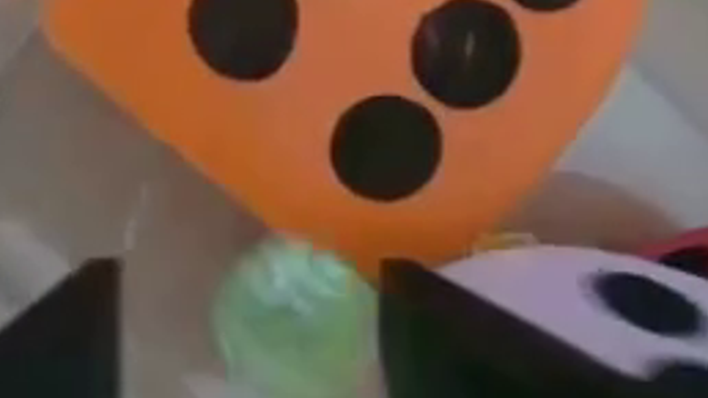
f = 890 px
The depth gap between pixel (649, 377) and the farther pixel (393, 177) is 1.1 inches.
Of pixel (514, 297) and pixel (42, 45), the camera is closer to pixel (514, 297).
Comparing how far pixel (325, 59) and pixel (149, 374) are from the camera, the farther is pixel (149, 374).
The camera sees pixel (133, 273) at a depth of 8.5 inches.
